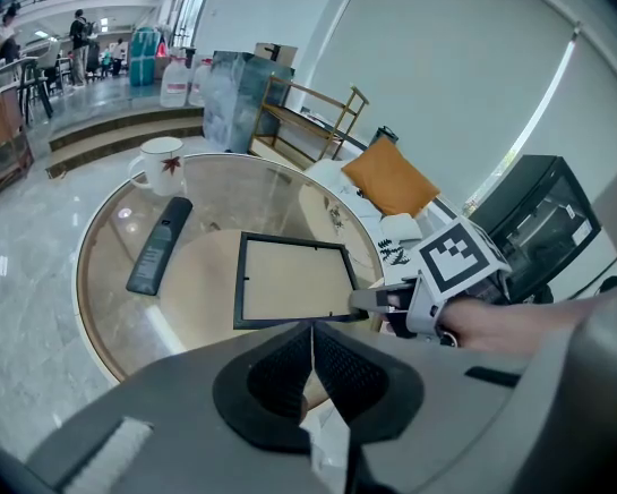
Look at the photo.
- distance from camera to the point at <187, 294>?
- 16.1 in
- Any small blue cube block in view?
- No
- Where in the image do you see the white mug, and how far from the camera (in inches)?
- <159, 163>, 8.2 in
